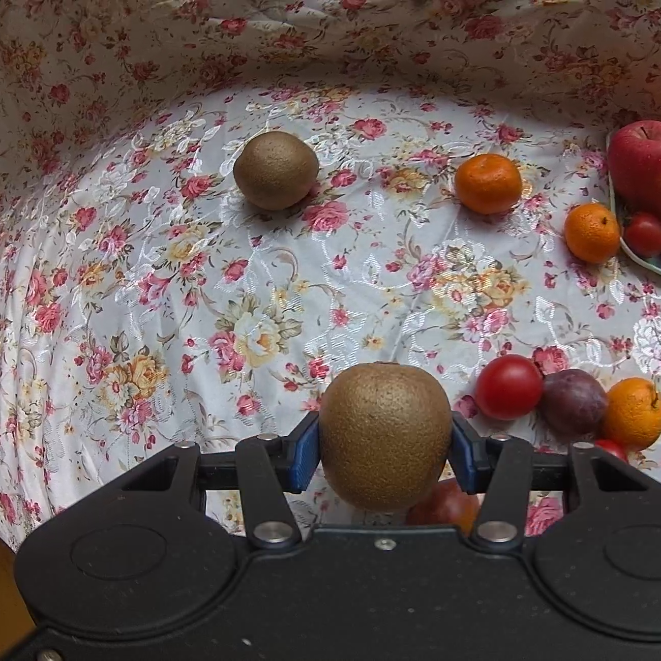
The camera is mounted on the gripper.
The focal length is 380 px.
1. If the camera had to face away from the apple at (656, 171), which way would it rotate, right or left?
left
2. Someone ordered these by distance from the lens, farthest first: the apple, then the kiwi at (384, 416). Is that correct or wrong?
correct
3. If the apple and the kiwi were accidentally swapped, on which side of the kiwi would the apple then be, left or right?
left
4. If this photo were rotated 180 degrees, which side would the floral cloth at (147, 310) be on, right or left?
right
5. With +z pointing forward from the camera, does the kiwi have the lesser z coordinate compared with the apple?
yes
